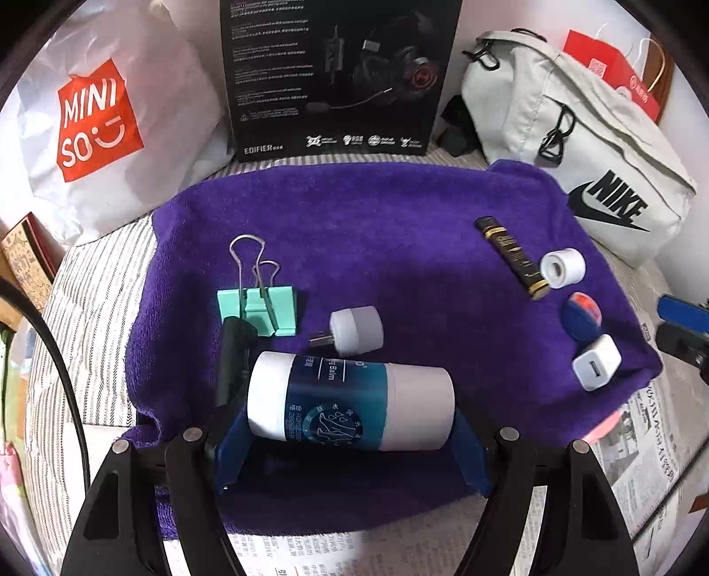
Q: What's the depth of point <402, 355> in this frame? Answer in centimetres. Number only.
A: 14.2
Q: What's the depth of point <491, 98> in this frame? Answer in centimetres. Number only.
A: 20.4
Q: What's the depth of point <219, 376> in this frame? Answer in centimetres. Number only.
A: 10.9
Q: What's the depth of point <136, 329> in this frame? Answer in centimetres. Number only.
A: 10.4
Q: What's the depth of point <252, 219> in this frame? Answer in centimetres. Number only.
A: 17.5
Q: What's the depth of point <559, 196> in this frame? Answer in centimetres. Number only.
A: 19.0
